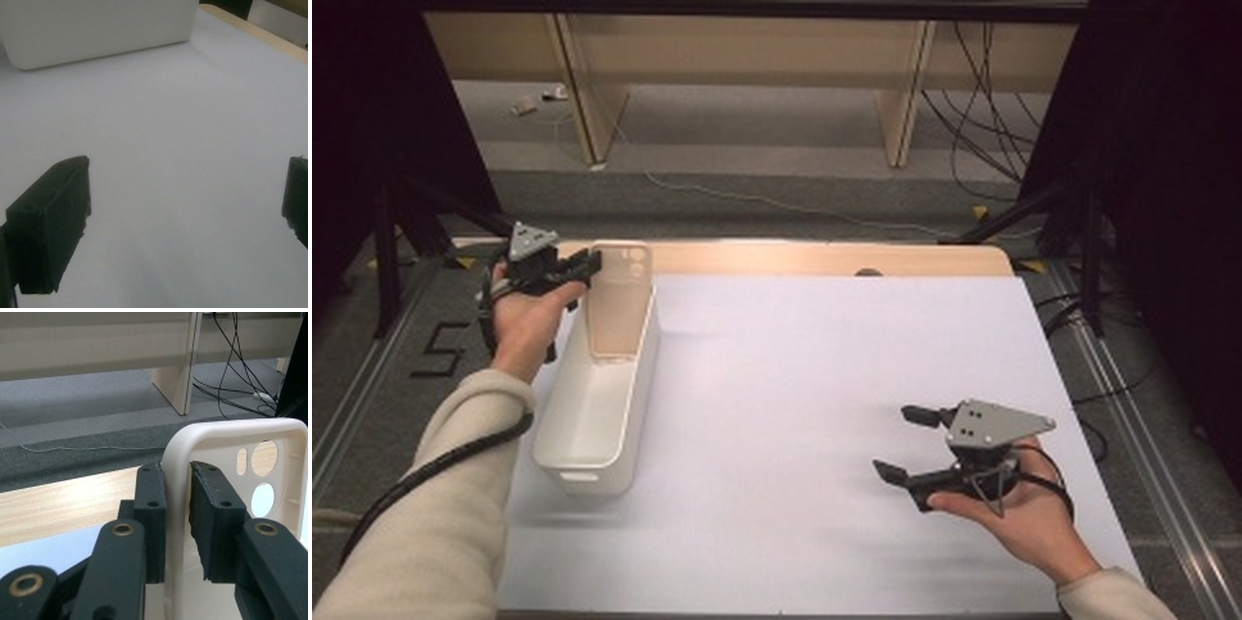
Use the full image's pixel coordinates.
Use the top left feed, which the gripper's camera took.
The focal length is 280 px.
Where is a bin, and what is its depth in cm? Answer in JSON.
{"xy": [91, 30], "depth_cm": 33.8}
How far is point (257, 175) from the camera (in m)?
0.241
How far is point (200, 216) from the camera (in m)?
0.208
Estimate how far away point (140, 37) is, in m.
0.379
